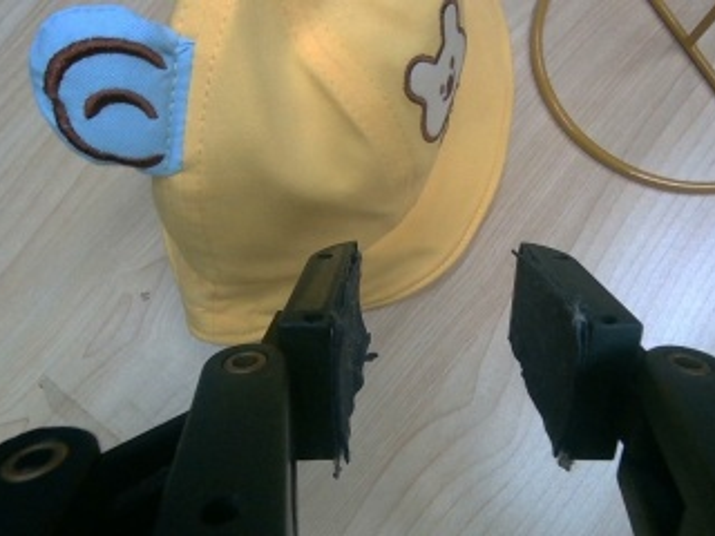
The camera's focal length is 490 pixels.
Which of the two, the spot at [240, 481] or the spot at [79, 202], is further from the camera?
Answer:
the spot at [79, 202]
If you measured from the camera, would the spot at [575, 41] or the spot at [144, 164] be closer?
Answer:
the spot at [144, 164]
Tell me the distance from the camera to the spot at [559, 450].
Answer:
8 centimeters
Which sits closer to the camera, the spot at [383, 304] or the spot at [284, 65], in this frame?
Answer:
the spot at [284, 65]
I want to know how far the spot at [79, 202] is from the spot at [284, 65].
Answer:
17 centimeters
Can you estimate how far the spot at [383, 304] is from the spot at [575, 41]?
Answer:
17 centimeters
